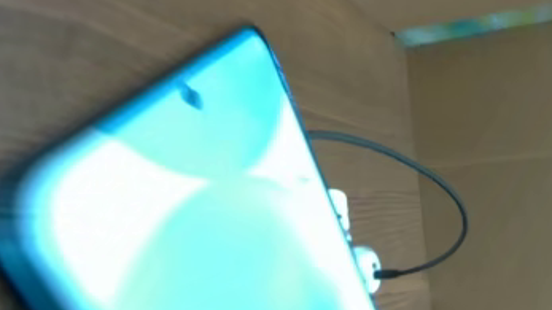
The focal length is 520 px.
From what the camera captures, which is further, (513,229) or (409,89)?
(409,89)

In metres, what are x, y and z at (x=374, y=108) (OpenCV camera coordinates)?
(0.137, -0.064, 0.705)

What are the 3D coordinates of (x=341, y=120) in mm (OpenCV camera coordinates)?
(78, -41, 606)

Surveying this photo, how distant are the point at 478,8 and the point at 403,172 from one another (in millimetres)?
268

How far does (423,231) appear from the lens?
82.7 cm

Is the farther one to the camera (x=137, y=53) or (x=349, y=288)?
(x=137, y=53)

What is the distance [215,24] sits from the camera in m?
0.423

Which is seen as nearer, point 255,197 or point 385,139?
point 255,197

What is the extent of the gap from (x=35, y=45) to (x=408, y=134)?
2.059 feet

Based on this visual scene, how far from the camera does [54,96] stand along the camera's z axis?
298 mm

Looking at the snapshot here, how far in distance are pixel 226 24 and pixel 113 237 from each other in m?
0.391

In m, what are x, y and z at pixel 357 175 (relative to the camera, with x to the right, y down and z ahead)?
(0.099, 0.025, 0.622)

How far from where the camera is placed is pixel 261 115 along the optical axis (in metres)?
0.101

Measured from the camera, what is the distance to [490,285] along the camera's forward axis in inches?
30.72

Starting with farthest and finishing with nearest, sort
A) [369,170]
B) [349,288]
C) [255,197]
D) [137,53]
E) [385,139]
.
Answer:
[385,139], [369,170], [137,53], [349,288], [255,197]

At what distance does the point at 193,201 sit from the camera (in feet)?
0.257

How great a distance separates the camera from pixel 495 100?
789 mm

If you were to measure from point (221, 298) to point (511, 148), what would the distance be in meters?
0.789

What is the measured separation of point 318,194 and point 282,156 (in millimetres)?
17

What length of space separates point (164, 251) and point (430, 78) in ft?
2.749

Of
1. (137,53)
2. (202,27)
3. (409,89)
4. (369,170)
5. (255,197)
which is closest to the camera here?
(255,197)

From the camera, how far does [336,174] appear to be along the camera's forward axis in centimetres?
57.6

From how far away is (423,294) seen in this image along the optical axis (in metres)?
0.787
